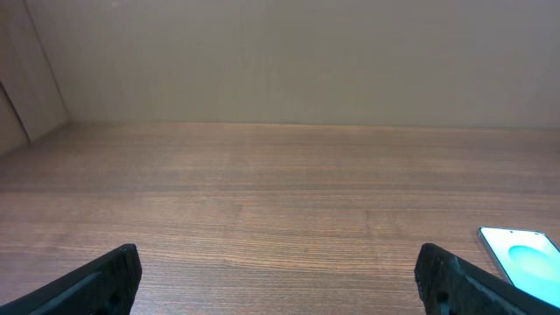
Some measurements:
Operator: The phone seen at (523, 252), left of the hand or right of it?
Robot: Looks like right.
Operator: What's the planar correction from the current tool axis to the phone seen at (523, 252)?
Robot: It's 26.7 cm right and 15.5 cm down.
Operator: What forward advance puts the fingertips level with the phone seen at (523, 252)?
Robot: Looks like 16.1 cm.
